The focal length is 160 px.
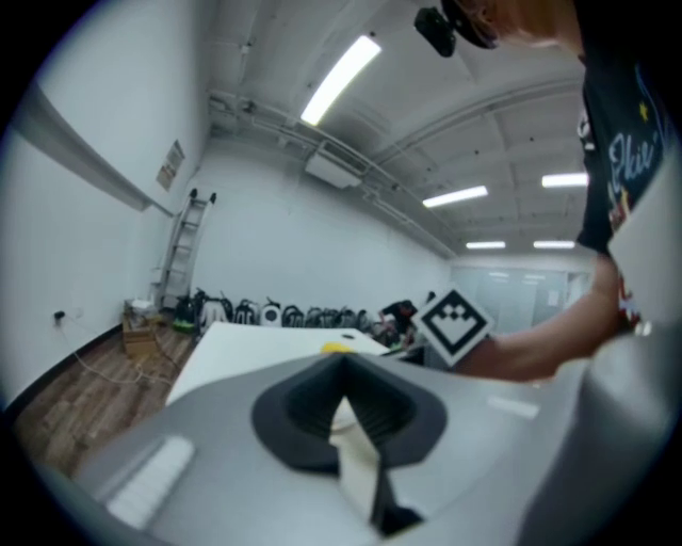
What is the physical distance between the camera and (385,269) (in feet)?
13.627

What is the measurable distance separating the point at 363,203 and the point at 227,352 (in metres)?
3.972

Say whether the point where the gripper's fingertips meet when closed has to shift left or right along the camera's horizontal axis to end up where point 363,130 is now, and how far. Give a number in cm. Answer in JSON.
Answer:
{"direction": "right", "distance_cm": 36.1}

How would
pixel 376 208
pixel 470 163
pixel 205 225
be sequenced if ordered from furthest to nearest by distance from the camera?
1. pixel 376 208
2. pixel 470 163
3. pixel 205 225

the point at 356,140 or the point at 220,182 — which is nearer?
the point at 220,182

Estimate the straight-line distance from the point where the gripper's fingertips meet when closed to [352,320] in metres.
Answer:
2.915

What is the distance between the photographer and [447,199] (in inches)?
104.59

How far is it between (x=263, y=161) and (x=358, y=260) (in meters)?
2.810

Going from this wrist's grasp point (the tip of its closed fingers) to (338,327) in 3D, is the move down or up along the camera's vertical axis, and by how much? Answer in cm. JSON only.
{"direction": "down", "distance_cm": 90.8}

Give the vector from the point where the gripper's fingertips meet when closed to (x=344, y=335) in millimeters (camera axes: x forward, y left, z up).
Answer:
(574, -5, -228)

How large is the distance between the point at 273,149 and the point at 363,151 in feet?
5.624

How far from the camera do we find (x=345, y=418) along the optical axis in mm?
219

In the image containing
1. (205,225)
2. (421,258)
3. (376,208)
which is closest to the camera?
(205,225)

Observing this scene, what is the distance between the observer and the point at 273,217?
8.582 ft

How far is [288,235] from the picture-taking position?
9.121 ft

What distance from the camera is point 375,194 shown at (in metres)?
3.098

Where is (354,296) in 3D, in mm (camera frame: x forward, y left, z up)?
(3611, -282, -568)

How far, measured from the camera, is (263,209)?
2522 mm

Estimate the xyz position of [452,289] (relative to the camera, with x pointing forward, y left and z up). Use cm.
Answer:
(16.2, -12.6, -2.0)

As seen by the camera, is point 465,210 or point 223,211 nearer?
point 223,211

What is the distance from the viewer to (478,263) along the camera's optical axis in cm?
516.3

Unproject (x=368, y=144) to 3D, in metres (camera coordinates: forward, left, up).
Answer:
(2.474, -0.481, 2.341)

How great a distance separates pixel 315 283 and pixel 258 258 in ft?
3.778

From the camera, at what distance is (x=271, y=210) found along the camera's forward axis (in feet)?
8.500

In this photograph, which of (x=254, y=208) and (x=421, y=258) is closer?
(x=254, y=208)

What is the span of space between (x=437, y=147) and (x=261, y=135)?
3.271 metres

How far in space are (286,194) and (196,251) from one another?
1.792 meters
